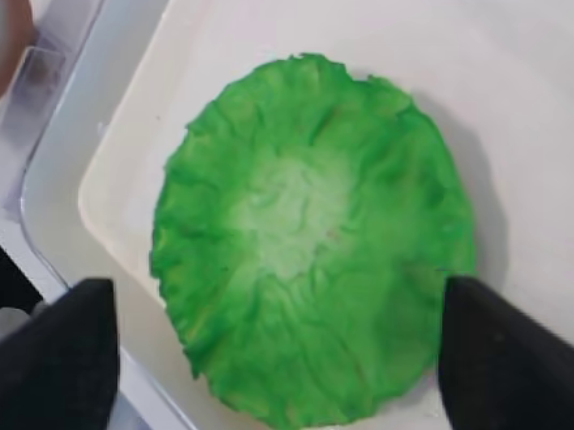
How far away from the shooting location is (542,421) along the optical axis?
83 millimetres

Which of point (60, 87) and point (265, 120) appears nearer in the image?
point (265, 120)

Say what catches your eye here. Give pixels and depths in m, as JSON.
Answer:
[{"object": "lettuce", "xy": [309, 235], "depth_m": 0.198}]

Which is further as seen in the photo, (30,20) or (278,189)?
(30,20)

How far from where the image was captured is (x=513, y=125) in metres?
0.198

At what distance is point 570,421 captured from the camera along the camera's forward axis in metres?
0.075

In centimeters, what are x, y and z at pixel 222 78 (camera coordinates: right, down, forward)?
(-2.6, -5.5, 25.6)

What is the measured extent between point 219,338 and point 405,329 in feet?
0.203

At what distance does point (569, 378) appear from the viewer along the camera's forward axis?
83mm

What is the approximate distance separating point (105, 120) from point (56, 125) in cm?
2.1

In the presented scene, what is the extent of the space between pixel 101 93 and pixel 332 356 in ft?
0.523

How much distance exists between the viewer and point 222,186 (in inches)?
8.38

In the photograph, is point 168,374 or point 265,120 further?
point 168,374

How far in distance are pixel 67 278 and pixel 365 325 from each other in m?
0.144

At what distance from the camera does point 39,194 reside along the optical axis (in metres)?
0.287

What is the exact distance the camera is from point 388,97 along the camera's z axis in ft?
0.629

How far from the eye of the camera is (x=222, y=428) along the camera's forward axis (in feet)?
0.784

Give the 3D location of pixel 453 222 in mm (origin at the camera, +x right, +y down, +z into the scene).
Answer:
(48, 2, 184)
